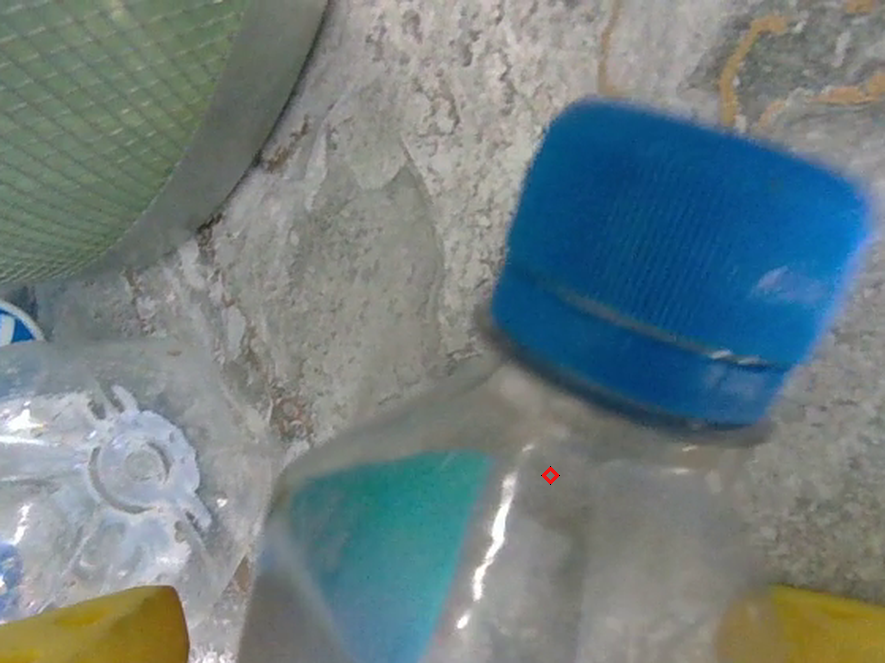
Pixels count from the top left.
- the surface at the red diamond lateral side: right
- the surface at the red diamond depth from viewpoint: 91 millimeters
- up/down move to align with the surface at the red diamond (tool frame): up: 20 millimeters
